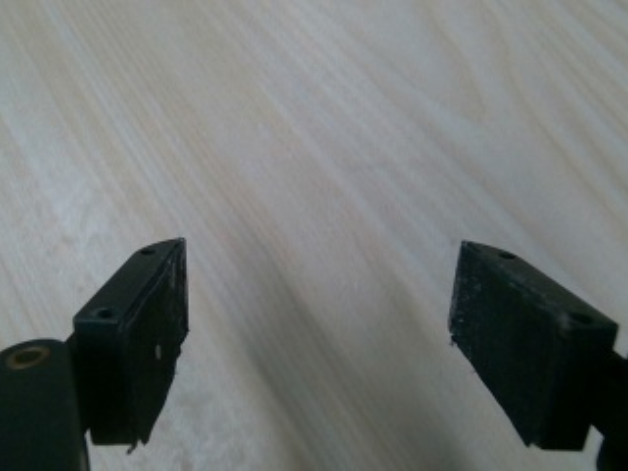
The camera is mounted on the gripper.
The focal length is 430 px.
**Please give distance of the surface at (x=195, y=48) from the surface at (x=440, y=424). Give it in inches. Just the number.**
5.7

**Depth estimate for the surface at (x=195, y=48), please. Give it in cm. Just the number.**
14.7

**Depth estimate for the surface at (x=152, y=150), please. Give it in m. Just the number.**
0.140

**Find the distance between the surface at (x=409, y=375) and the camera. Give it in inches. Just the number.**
4.9

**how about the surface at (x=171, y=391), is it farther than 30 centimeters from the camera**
no

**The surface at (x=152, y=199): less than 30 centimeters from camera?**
yes

